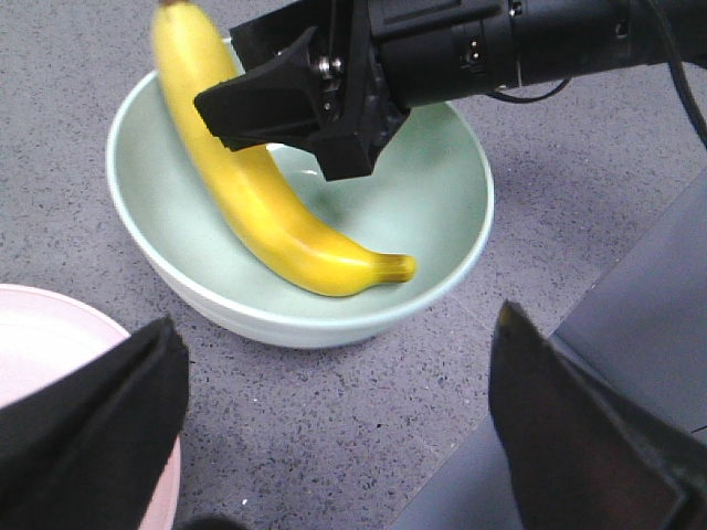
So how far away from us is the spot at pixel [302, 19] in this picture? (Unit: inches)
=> From where the picture was taken, the spot at pixel [302, 19] is about 10.3 in away.
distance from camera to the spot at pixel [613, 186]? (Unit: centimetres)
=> The distance between the lens and the spot at pixel [613, 186] is 46.2 cm.
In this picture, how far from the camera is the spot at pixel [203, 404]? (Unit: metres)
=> The spot at pixel [203, 404] appears at a camera distance of 0.289 m.
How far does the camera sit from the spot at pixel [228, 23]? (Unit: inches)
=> The spot at pixel [228, 23] sits 18.7 in from the camera.
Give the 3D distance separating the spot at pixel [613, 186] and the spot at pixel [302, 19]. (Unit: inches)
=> distance from the spot at pixel [613, 186] to the spot at pixel [302, 19] is roughly 12.7 in
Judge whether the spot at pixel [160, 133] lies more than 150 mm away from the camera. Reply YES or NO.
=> YES
